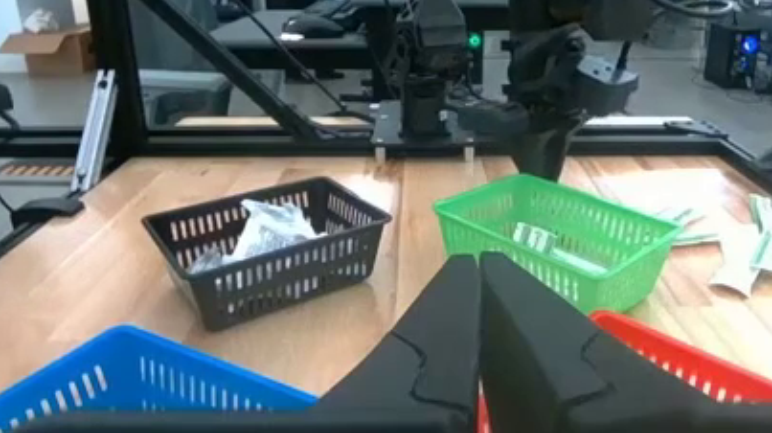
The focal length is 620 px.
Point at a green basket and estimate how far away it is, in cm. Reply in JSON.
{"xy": [615, 236], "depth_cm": 48.1}
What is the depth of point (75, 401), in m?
0.302
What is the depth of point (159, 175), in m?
0.709
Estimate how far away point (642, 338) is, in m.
0.324
